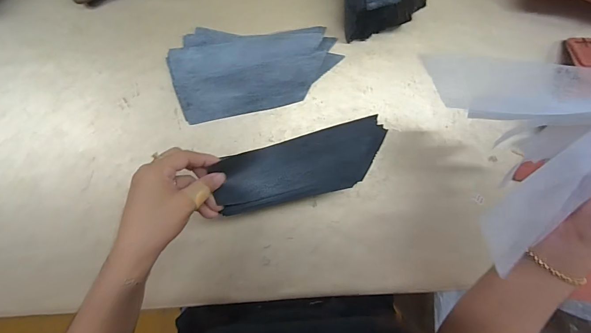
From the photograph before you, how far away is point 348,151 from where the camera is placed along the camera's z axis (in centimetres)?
39.0

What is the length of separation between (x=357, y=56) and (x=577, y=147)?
27.6 cm

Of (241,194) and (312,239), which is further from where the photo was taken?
(312,239)

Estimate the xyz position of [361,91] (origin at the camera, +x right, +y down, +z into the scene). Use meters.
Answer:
(0.089, -0.102, 0.467)

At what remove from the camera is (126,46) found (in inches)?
17.69

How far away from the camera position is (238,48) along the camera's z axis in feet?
1.436

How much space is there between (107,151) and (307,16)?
0.323m

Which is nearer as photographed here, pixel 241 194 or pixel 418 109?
pixel 241 194

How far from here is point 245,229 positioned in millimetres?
448

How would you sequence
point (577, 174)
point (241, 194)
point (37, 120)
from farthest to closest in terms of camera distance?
point (37, 120) → point (241, 194) → point (577, 174)

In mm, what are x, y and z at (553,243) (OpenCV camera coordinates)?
(228, 68, 304)

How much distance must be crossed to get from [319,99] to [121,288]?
0.315m

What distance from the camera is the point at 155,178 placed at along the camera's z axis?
0.316m

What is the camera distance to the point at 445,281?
45.3 cm

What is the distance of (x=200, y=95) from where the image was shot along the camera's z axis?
44.0 centimetres

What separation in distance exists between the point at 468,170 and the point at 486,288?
0.178 meters

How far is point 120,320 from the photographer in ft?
1.024

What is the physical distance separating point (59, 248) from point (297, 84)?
370 millimetres

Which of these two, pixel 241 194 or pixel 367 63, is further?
pixel 367 63

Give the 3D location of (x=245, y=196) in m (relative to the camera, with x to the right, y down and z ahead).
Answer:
(-0.055, 0.033, 0.380)

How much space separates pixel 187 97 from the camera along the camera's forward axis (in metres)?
0.439

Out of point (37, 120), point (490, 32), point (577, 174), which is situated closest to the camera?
point (577, 174)

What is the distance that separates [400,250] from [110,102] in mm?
427
